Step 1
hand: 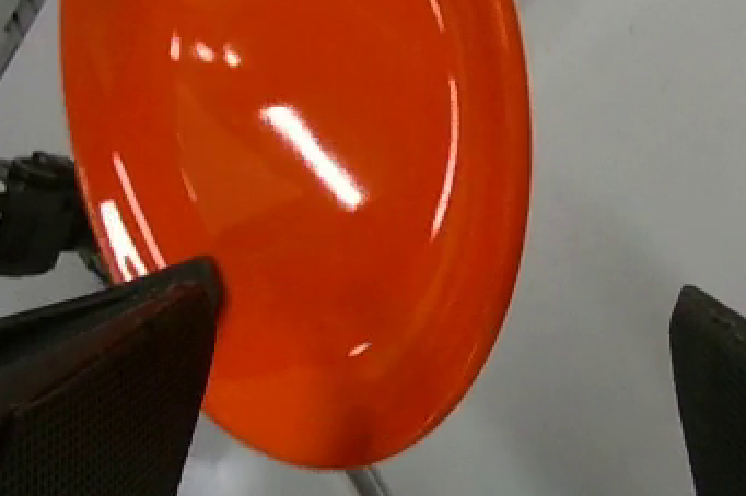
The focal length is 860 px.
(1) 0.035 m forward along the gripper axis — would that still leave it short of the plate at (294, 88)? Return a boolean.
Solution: True
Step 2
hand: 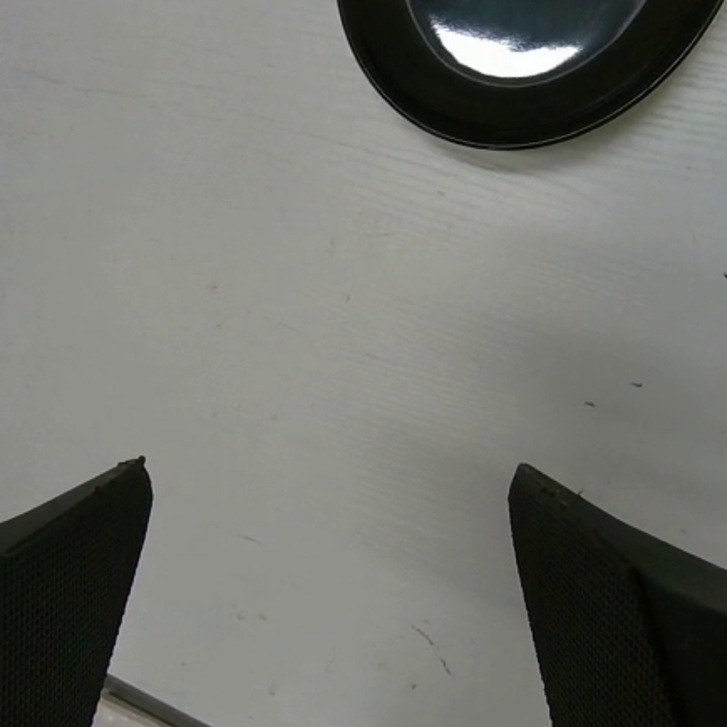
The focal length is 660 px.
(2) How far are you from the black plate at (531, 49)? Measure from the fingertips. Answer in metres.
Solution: 0.204 m.
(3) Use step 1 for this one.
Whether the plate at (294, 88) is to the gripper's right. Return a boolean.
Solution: False
